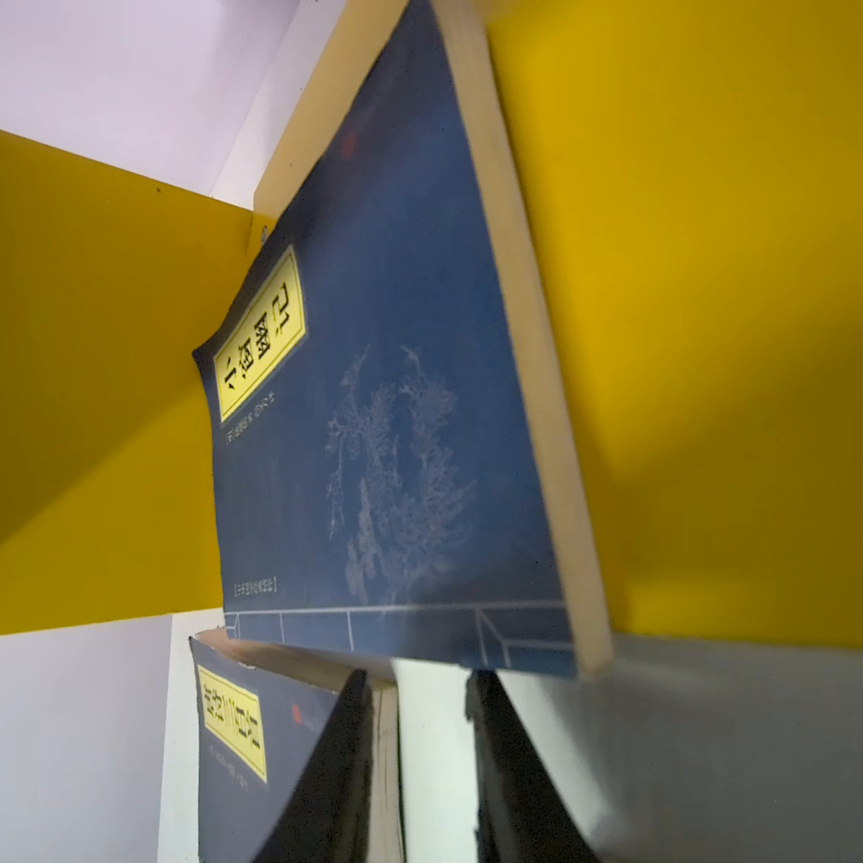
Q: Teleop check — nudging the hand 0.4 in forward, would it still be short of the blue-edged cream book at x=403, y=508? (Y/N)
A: Y.
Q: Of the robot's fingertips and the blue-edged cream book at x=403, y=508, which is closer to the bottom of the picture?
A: The robot's fingertips.
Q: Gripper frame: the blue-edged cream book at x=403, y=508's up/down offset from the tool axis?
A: Up: 0.9 in.
